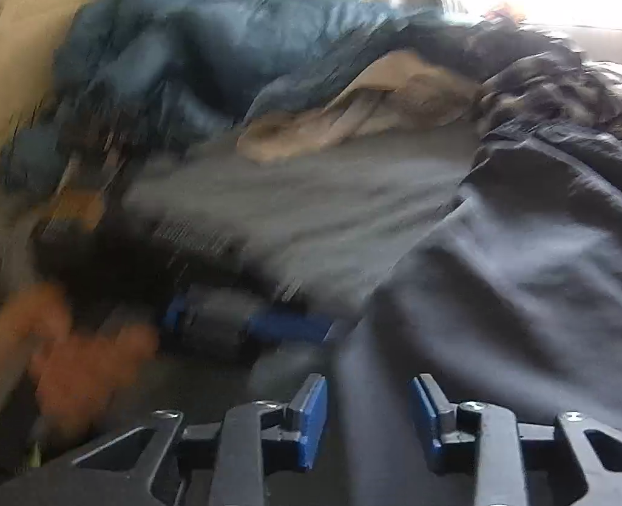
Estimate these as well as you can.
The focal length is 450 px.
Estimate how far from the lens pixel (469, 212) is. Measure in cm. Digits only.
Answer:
35.1
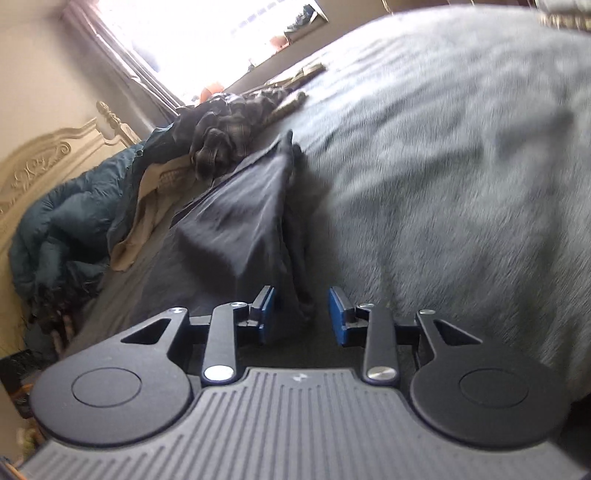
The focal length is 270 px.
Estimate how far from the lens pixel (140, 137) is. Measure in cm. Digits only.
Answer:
197.4
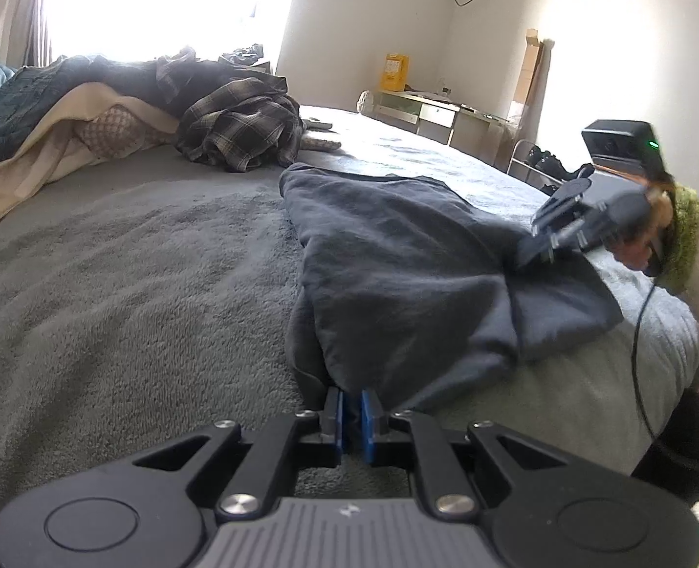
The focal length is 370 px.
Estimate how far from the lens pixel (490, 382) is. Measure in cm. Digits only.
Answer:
18.0
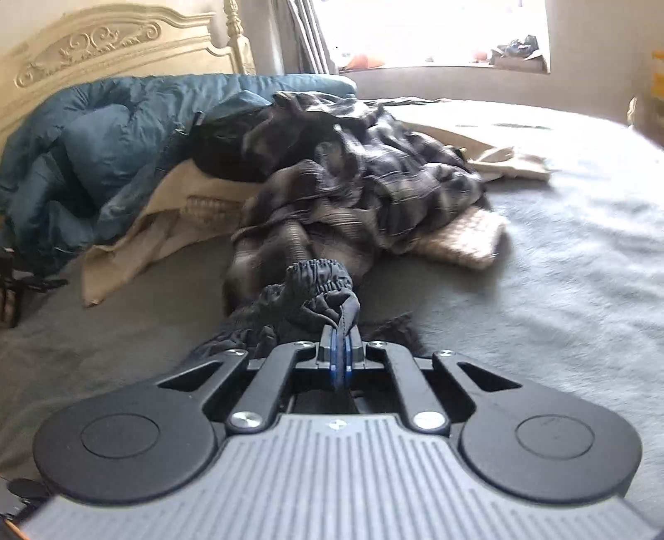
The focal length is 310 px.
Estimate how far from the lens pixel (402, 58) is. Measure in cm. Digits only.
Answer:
186.1
